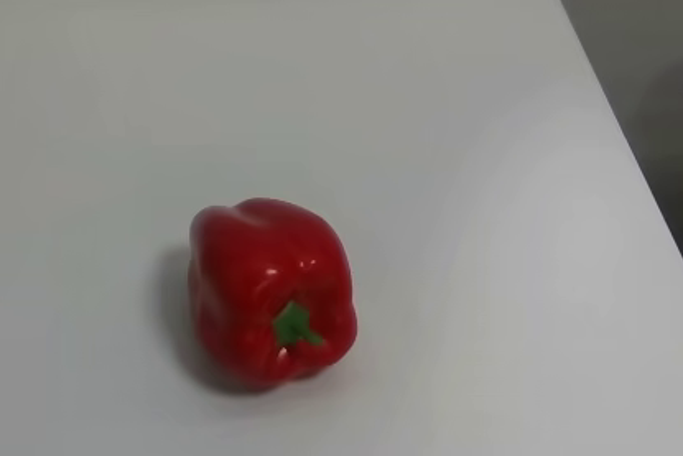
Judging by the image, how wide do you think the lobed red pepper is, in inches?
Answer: 2.8 inches
